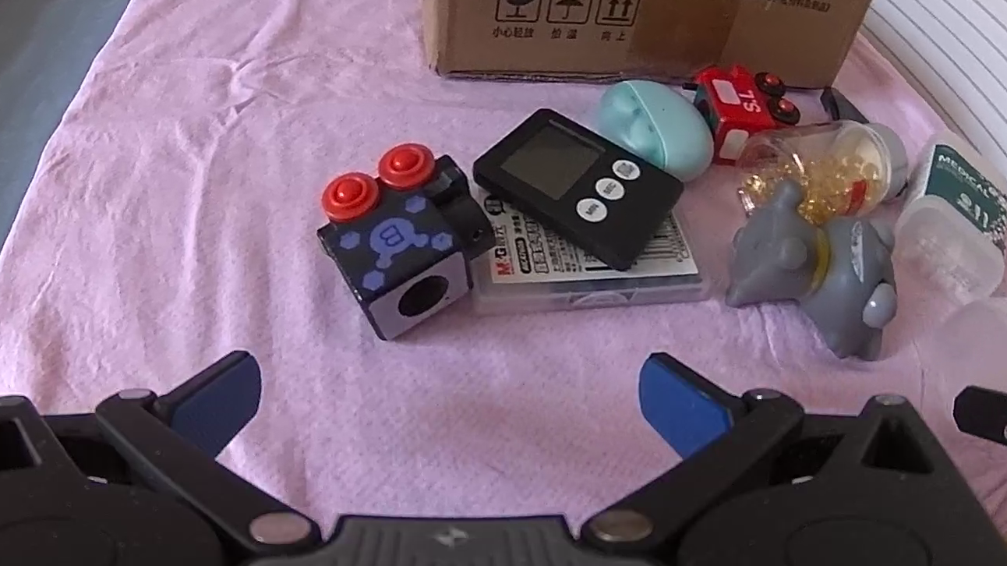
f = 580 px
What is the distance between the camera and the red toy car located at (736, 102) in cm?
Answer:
24.1 cm
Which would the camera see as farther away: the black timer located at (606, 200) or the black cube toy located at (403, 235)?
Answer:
the black timer
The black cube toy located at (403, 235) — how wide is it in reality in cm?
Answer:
4.8 cm
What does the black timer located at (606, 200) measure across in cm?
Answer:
6.7 cm
